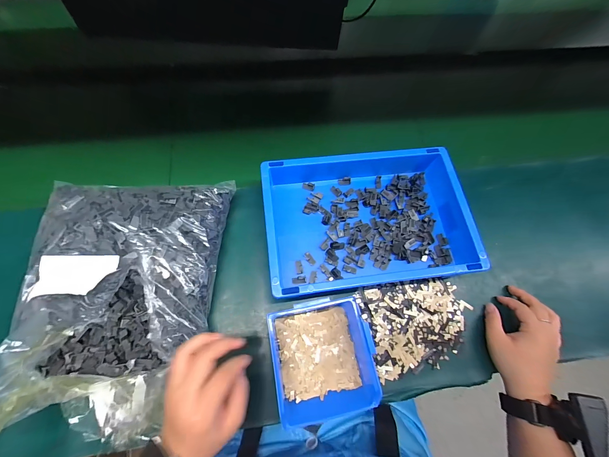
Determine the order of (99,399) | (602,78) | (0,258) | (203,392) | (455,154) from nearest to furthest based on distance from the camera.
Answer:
(203,392) → (99,399) → (0,258) → (602,78) → (455,154)

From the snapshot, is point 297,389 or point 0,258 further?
point 0,258

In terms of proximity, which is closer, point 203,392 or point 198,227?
point 203,392

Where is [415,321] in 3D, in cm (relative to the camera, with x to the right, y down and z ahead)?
(16.8, 14.1, 39.4)

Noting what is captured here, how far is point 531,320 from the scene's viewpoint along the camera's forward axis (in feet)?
1.192

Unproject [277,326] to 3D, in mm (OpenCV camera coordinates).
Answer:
(-39, 142, 379)

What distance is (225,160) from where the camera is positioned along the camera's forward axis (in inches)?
26.06

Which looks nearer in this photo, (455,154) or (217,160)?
(217,160)

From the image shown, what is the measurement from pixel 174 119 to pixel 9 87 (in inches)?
15.50

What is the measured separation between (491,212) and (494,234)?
10.1 centimetres

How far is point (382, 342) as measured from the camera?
0.381 m

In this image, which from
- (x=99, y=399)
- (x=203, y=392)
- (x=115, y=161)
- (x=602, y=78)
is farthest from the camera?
(x=602, y=78)

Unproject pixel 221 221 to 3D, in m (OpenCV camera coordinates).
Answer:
(-0.131, -0.012, 0.412)

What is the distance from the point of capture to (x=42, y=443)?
32.1 centimetres

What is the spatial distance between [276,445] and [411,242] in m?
0.379

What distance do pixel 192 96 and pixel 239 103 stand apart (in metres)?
0.109

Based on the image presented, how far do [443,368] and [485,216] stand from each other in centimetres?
72.2

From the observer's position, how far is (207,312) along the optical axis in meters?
0.365

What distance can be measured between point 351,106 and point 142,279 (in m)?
0.677

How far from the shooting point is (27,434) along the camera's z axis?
0.326 meters

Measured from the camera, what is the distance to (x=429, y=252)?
1.373ft

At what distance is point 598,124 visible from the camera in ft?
2.048

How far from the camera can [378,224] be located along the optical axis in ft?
1.413
